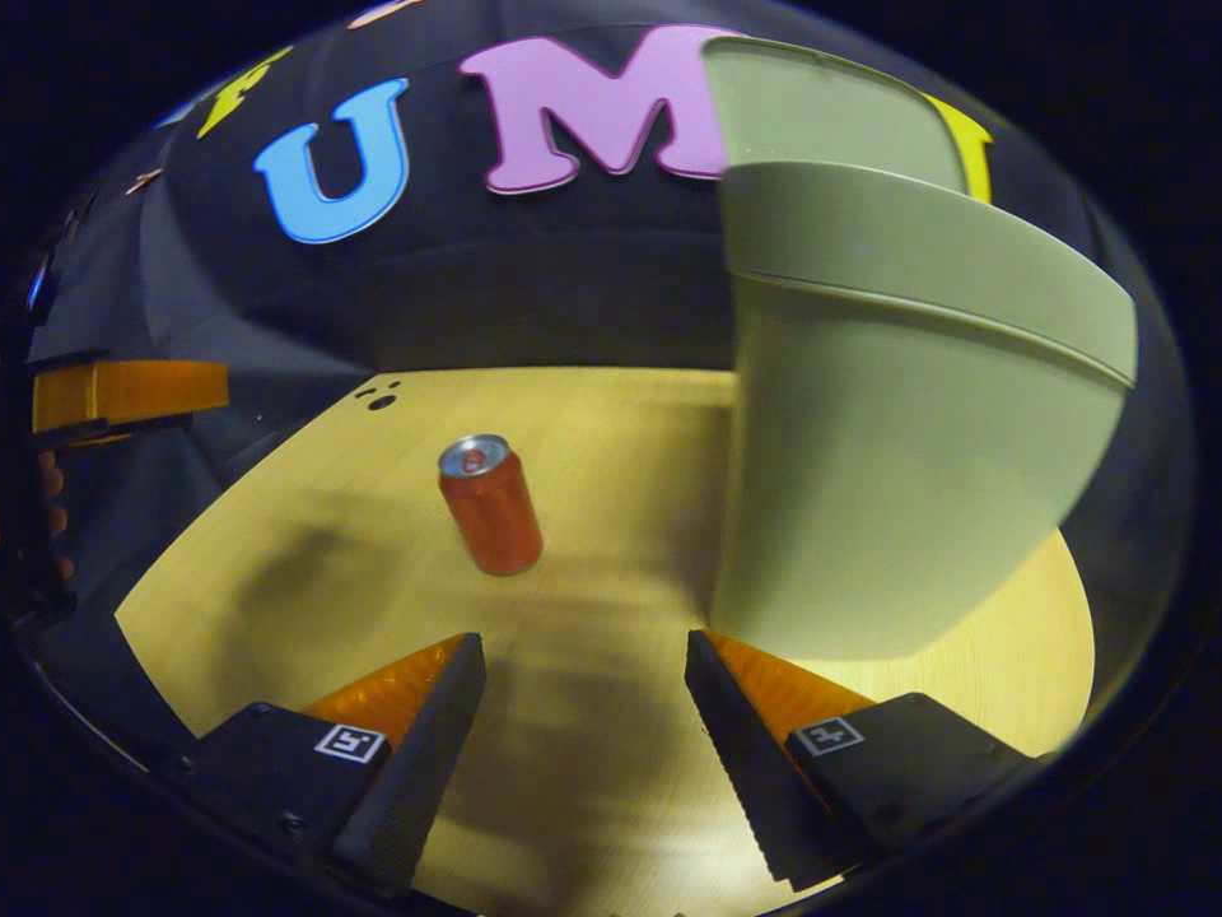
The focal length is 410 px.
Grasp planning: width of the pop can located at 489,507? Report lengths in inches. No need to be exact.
2in
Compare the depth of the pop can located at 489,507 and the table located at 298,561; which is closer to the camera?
The pop can
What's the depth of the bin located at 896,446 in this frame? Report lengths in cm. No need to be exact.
10cm
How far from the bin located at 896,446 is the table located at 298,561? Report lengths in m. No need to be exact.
0.50m
